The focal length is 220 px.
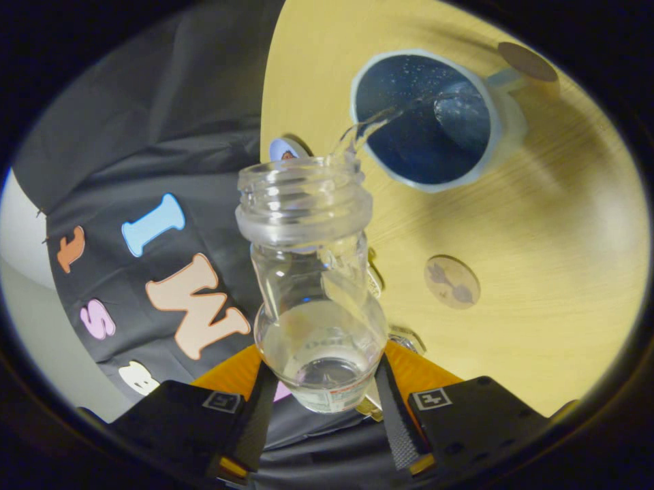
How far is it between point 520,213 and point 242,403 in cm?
23.5

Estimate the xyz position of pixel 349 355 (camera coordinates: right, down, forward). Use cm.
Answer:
(1.1, 6.0, 9.3)

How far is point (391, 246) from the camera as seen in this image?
0.314m

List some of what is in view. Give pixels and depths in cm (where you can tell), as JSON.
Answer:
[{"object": "clear plastic bottle", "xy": [314, 286]}, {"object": "pale blue cup", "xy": [432, 119]}, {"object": "small round wooden coaster", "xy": [451, 281], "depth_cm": 23.8}, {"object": "black cloth wall", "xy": [161, 170], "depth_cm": 67.7}, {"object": "yellow wooden table", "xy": [556, 224]}]

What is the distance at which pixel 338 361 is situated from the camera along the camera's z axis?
0.092 m

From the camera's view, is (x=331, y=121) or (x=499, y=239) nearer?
(x=499, y=239)

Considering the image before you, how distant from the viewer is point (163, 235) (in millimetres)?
642

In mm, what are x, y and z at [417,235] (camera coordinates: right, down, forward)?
(112, -15, 259)

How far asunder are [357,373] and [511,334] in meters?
0.217

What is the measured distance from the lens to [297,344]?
0.091 meters

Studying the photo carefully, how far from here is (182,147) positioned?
70.8cm

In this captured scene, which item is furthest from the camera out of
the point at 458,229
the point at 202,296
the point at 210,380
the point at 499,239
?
the point at 202,296

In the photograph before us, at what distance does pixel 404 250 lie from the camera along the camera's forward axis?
293 millimetres

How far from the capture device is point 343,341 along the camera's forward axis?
0.093 m

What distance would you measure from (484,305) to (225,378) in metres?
0.261

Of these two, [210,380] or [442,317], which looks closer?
[210,380]

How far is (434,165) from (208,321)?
76.0 centimetres

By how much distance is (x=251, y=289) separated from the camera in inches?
26.52
